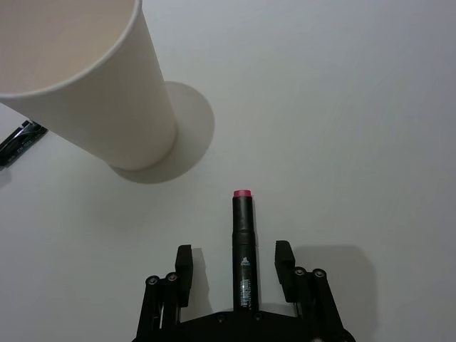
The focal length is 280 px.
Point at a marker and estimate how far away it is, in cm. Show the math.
Pixel: (242, 217)
Edge pixels: (232, 251), (257, 250)
Size in pixels = √((257 − 232)² + (251 − 250)²) = 25 px
Physical size ≈ 1.7 cm
Depth = focal length × physical size / size in pixels = 280 × 1.7 / 25 = 19.0 cm
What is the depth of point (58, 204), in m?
0.22
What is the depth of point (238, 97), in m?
0.24
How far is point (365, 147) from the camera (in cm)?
21.5
